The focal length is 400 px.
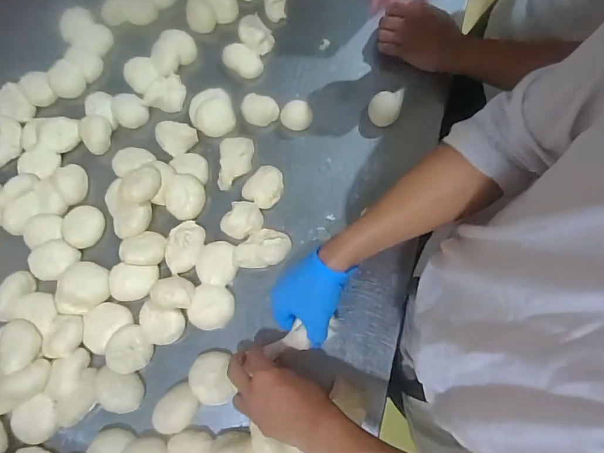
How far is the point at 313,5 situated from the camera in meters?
0.721

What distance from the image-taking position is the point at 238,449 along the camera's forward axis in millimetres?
465

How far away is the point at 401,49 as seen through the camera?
63.8 centimetres

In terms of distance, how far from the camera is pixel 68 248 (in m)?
0.561

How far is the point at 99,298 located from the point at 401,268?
0.416m

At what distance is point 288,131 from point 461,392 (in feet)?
1.444

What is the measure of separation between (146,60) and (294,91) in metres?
0.257

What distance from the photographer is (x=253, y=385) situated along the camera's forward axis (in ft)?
1.377

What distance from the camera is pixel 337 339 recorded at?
531 millimetres

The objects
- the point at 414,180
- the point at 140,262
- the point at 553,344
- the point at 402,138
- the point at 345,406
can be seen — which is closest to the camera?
the point at 553,344

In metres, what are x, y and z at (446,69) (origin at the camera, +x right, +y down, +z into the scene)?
(0.224, -0.243, 0.619)

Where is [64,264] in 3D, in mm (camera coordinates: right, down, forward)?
(-335, 54, 554)

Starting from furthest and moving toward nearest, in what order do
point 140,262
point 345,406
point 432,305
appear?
1. point 140,262
2. point 345,406
3. point 432,305

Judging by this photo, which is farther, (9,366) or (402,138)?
(402,138)

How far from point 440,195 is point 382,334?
0.722 feet

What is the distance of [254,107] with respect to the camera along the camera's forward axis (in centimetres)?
62.4

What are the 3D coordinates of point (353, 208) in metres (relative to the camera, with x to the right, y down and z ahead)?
(0.075, -0.026, 0.583)

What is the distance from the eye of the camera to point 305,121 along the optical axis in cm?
62.1

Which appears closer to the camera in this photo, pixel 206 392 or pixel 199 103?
pixel 206 392

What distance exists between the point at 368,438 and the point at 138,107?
1.879ft

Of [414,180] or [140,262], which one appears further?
[140,262]

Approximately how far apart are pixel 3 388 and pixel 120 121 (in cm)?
40.4

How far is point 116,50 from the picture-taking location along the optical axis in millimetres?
688
